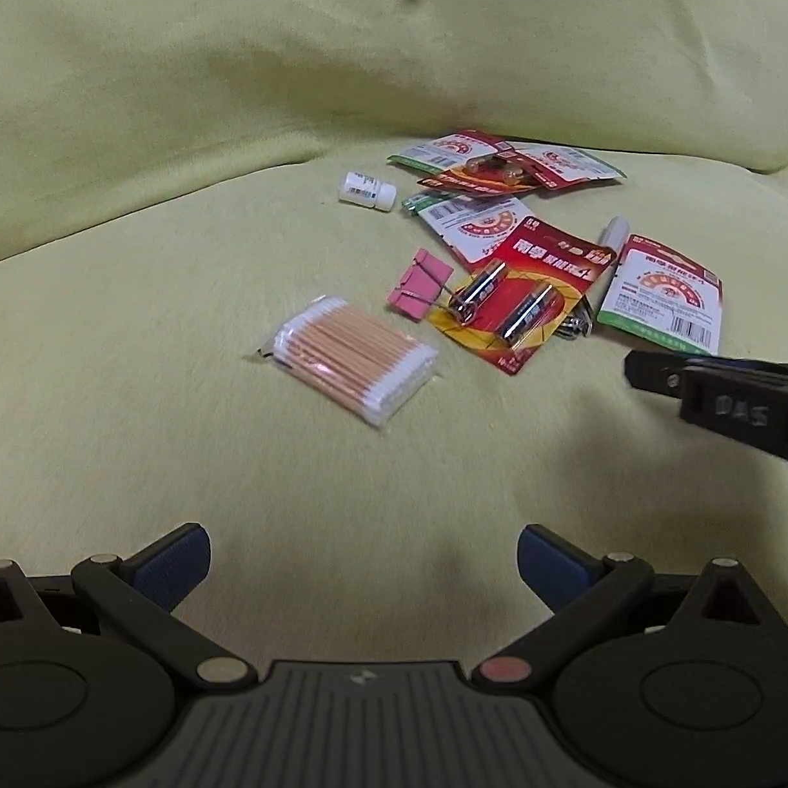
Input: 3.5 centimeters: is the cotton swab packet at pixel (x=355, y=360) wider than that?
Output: Yep
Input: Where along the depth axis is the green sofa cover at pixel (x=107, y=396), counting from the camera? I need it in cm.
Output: 24.7 centimeters
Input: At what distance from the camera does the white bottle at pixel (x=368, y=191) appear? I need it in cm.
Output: 37.9 centimeters
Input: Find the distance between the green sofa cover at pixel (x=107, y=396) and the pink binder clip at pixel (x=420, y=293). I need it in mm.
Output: 197 millimeters
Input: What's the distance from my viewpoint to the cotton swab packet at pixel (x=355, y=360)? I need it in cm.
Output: 24.2 centimeters
